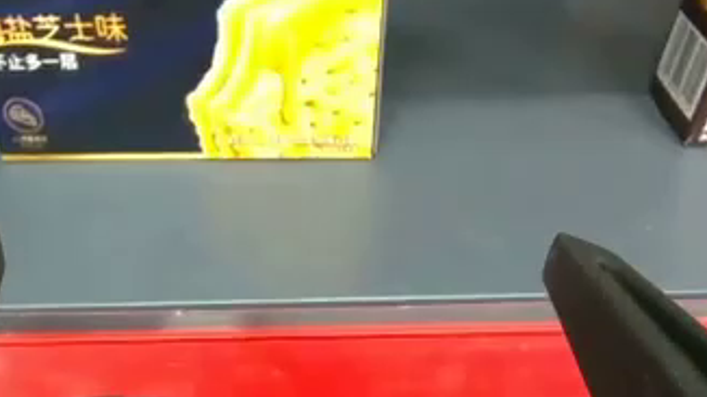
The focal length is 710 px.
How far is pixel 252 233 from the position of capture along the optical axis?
257 mm

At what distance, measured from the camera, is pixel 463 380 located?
0.239 metres

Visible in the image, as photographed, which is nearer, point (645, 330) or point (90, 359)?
point (645, 330)

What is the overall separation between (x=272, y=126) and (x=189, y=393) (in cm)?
11.0

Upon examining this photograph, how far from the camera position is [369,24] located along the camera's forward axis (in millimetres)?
259

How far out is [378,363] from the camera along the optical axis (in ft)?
0.770

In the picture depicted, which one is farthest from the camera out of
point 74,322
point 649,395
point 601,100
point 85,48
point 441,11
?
point 441,11

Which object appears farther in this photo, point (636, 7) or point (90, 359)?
point (636, 7)

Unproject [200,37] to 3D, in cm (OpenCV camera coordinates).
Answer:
(-5.6, -5.8, 26.0)

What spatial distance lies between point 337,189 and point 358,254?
37 mm

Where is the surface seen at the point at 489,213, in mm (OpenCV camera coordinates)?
(48, 6, 271)

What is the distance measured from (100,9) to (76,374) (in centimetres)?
13.0

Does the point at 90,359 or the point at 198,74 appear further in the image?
the point at 198,74

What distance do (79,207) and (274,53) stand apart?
9.5cm

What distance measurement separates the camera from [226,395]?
0.232 metres

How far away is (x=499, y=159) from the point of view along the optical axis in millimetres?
297

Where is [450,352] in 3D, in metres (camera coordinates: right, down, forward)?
(0.031, 0.050, 0.235)

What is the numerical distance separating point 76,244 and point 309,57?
109 mm

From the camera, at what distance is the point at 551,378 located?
0.791ft

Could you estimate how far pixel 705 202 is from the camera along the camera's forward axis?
0.922 ft

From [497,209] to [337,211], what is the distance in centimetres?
5.8

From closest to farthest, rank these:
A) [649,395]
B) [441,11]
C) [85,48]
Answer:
[649,395] → [85,48] → [441,11]

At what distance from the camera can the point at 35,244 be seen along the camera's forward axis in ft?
0.815
